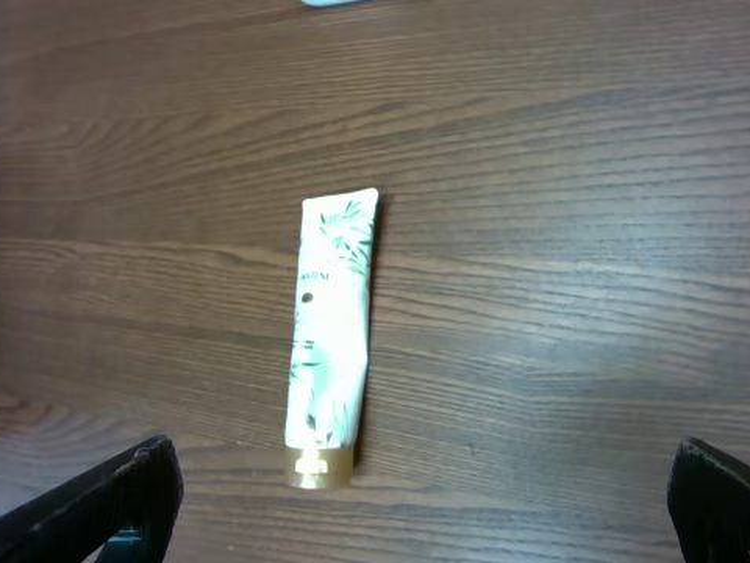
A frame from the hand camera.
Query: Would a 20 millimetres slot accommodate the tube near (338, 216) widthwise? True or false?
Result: False.
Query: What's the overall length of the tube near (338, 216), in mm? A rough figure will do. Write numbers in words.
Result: Two hundred eleven millimetres.
